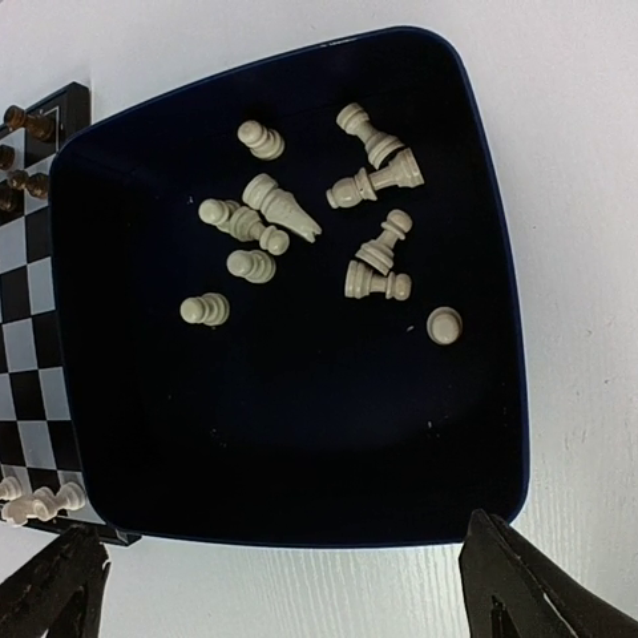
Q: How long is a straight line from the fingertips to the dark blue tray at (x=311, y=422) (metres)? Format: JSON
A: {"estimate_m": 0.117}
